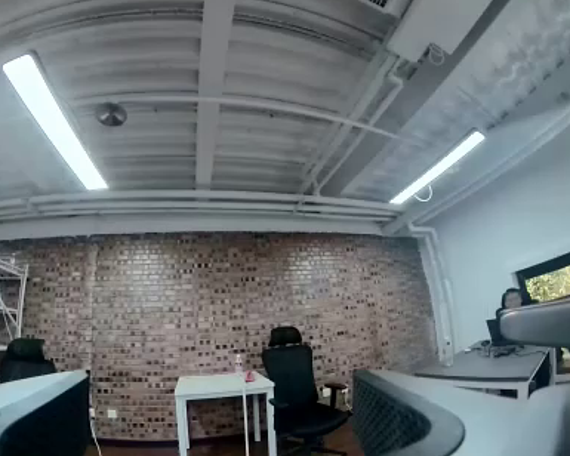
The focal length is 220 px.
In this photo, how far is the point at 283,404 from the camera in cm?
129.2

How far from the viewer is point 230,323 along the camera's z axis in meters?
2.116

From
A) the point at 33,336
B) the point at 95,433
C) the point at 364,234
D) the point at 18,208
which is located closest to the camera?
the point at 95,433

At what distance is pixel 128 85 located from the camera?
4.236 feet

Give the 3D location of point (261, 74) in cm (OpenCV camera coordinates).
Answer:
(-12.3, -118.0, 160.5)

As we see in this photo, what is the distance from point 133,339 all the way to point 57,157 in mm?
2000

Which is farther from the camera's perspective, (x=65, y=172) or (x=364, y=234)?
(x=364, y=234)

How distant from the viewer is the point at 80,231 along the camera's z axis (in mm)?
1865

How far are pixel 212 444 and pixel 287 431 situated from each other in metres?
0.993

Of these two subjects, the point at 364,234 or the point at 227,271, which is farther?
the point at 364,234

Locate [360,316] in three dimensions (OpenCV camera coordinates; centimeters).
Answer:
(100.9, 108.7, 276.4)

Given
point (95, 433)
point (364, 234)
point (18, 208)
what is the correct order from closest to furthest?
point (95, 433) → point (18, 208) → point (364, 234)

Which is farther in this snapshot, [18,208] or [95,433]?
[18,208]

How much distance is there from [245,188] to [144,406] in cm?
272.9

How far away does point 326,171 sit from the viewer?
105.25 inches

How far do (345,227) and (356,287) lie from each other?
862mm

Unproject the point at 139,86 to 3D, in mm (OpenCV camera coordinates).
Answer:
(-989, -1120, 1340)

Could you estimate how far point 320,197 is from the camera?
8.586 feet

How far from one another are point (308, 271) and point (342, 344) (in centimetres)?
97.6

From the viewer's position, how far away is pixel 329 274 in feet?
9.339

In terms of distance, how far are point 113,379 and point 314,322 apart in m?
2.283

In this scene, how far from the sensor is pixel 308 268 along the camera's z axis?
108.86 inches

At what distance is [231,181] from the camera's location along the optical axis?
265.2 cm
